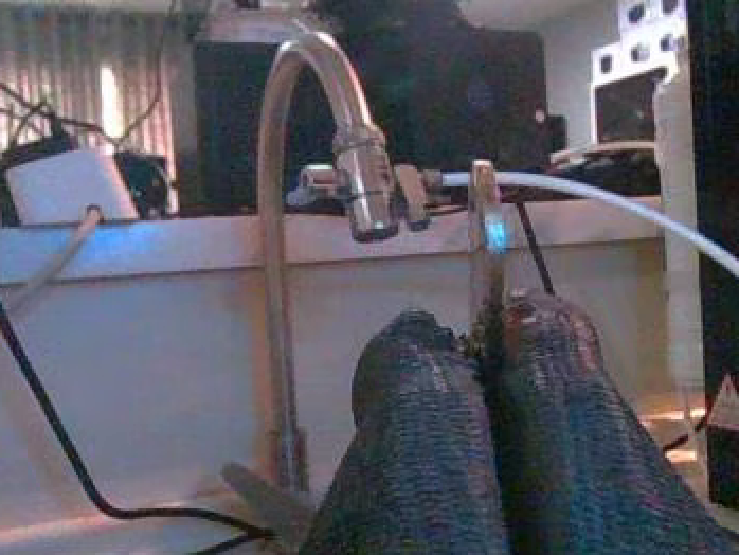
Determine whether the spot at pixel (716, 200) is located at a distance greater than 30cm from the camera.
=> yes
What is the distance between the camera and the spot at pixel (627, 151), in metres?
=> 0.794m
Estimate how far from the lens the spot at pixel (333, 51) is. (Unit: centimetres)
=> 42.9cm
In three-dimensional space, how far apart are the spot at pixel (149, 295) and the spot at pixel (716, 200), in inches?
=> 15.5in
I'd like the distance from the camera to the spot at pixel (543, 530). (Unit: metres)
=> 0.065m
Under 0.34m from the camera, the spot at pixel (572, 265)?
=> no
